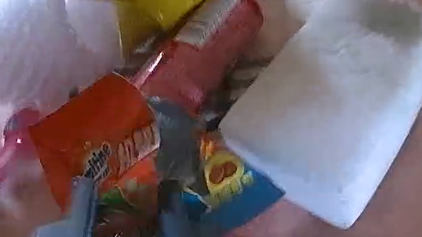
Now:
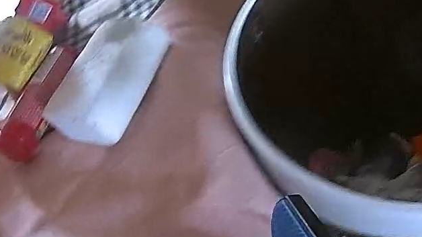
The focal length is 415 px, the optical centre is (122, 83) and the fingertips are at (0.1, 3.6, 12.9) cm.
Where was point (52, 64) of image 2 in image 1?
[225, 14]
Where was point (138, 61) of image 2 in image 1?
[408, 81]
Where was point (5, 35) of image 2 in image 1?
out of view
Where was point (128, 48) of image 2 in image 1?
[403, 53]
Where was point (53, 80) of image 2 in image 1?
[224, 45]
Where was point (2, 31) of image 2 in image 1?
out of view
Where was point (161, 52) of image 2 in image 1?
out of view
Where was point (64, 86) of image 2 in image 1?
[286, 77]
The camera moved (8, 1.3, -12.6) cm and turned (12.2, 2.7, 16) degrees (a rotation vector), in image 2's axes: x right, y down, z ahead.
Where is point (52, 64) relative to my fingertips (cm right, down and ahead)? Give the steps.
In image 1: (225, 14)
Lens distortion: small
Corrected for the turn = (225, 14) rotated by (-12.2, -2.7, -16) degrees = (193, 80)
Parallax in x = 193 - 52 = 141 px
Pixels from centre = 193 - 122 = 71 px
Depth = (focal length × move right - pixels from centre × move ahead) / parallax = (415 × 8 - 71 × (-12.6)) / 141 = (3320 - (-894.6)) / 141 = 4214.6 / 141 = 29.9 cm
Right of the camera = (x - centre x) × depth / focal length = (52 - 122) × 29.9 / 415 = -5.0 cm
Down from the camera = (y - centre y) × depth / focal length = (64 - 83) × 29.9 / 415 = -1.4 cm
Offset = (right, down, depth) - fingertips = (-5.0, -1.4, 29.9) - (0.1, 3.6, 12.9) = (-5.1, -5.0, 17.0) cm
Between the fingers? no
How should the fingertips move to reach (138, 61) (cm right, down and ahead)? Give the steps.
In image 1: (408, 81)
Lens distortion: too large to triangulate
Depth by eye ≈ 24.1 cm
Right of the camera = (x - centre x) × depth / focal length = (138 - 122) × 24.1 / 415 = 0.9 cm
Down from the camera = (y - centre y) × depth / focal length = (61 - 83) × 24.1 / 415 = -1.3 cm
Offset = (right, down, depth) - fingertips = (0.9, -1.3, 24.1) - (0.1, 3.6, 12.9) = (0.8, -4.9, 11.2) cm
Between the fingers? no
